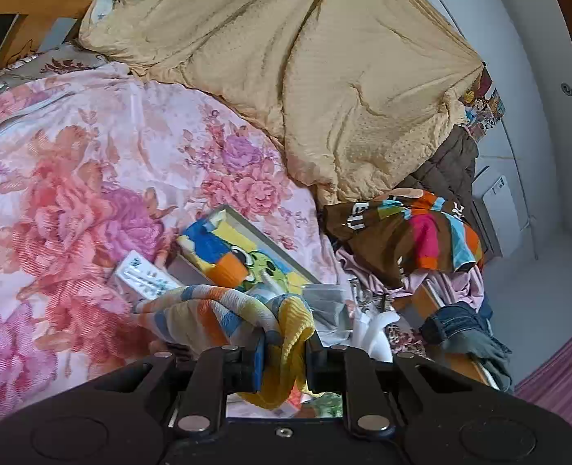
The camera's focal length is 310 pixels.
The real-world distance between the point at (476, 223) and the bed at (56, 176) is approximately 2.24m.
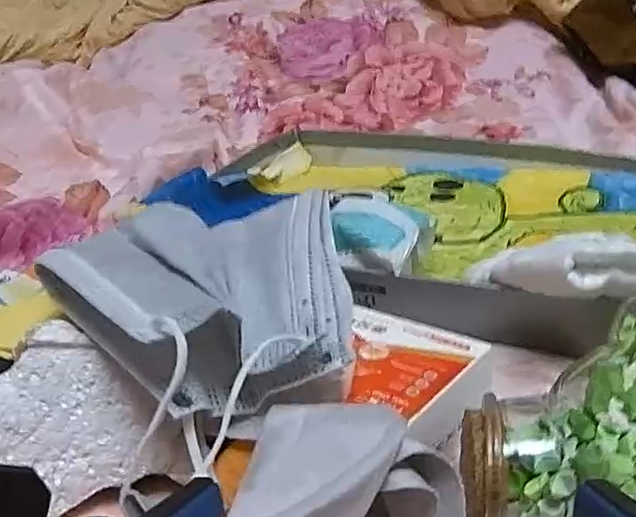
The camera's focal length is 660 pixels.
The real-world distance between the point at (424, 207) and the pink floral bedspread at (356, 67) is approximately 0.32m.
